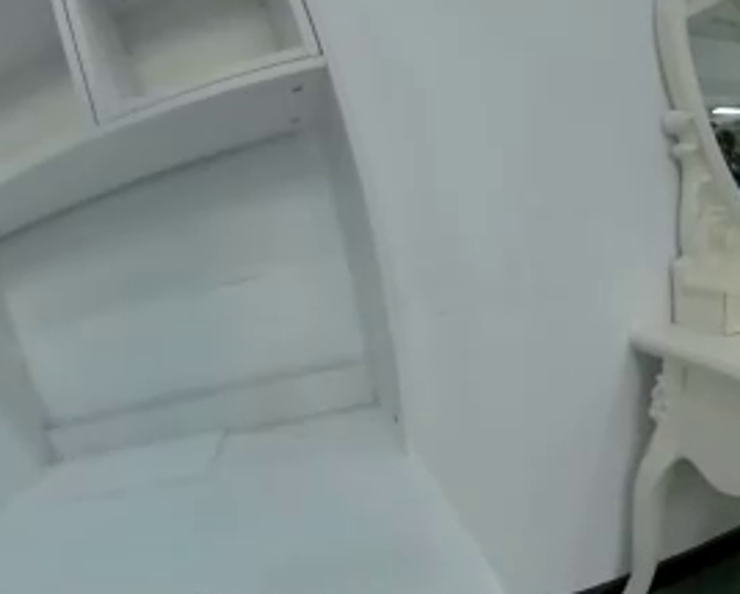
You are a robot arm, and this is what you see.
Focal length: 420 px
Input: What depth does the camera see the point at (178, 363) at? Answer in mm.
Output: 707 mm
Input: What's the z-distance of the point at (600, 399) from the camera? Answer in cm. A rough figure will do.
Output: 88 cm
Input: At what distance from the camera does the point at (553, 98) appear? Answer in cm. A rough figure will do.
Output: 81 cm
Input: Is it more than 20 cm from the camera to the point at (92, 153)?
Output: yes
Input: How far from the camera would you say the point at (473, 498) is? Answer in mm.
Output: 843 mm
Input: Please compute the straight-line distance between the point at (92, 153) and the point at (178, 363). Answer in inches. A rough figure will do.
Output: 16 in
